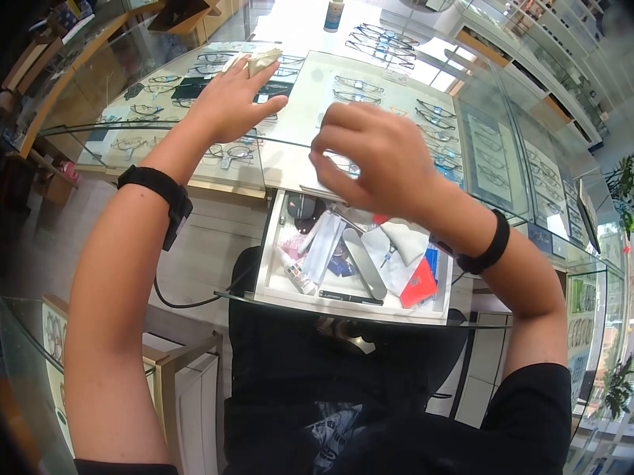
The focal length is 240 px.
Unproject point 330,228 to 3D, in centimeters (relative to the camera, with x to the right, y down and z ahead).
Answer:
(2.9, -1.9, 51.2)

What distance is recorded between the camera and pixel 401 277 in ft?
1.768

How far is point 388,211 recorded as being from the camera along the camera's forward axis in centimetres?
20.6

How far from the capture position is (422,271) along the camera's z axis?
1.752 ft

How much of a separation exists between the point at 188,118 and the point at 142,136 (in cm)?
41.9

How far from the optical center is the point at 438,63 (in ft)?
5.972

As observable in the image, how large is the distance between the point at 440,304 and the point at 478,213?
400mm

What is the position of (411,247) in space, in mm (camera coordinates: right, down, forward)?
(221, 23, 539)

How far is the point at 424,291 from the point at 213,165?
570mm

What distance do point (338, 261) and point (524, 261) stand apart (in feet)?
1.265

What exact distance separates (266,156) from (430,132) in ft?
1.441

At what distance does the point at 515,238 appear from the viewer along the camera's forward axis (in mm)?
202

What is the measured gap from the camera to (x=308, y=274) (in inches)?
19.68

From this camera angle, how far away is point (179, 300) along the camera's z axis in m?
1.037

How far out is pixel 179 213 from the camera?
222 millimetres

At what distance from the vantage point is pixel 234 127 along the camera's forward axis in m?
0.262

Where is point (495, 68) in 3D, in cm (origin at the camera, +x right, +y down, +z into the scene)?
(50.7, -50.8, 43.4)
